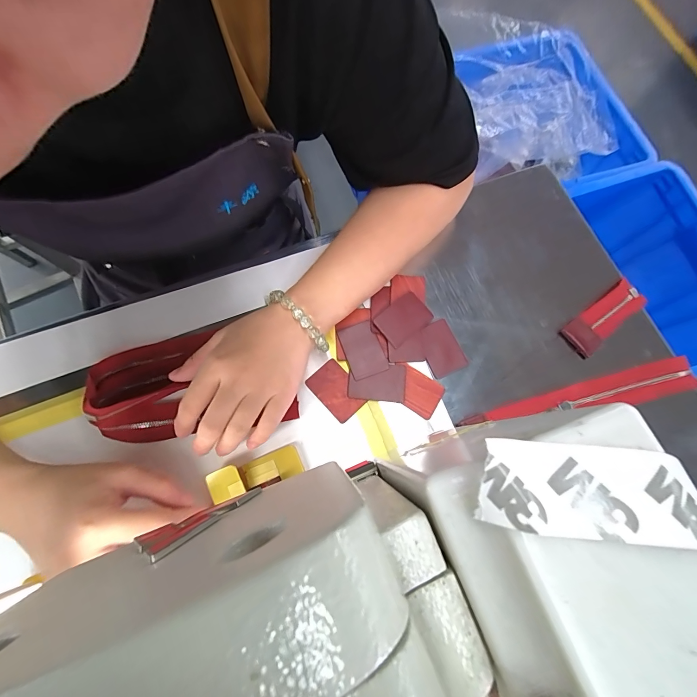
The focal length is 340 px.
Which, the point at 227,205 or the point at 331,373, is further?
the point at 331,373

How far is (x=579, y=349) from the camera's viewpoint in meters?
0.33

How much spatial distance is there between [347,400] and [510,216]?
271 mm

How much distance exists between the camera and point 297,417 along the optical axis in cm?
30.2

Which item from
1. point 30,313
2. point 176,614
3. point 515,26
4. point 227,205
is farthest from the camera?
point 30,313

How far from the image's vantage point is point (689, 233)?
621mm

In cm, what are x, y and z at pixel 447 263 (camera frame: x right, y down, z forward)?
(10.4, -8.9, 35.8)

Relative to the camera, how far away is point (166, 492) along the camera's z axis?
0.25 metres

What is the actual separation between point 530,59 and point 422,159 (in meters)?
0.50

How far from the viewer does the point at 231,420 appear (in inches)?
9.73

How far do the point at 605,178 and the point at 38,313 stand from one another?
1.36 meters

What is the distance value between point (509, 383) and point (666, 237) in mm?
622

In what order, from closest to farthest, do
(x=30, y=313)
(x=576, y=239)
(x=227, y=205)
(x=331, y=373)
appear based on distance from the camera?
(x=227, y=205)
(x=331, y=373)
(x=576, y=239)
(x=30, y=313)

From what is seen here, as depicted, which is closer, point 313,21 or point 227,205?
point 313,21

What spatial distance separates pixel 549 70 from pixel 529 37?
0.211 feet

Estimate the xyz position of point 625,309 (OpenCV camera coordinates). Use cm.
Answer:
(28.1, -3.9, 34.7)

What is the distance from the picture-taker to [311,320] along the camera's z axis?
286 mm

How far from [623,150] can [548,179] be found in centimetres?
45.8

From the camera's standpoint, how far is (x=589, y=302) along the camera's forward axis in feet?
1.11

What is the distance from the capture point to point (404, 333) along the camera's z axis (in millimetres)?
327

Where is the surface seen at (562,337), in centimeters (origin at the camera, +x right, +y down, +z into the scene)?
(21.1, -1.1, 33.7)

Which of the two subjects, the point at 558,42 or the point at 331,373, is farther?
the point at 558,42

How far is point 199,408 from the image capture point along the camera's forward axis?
25.6cm
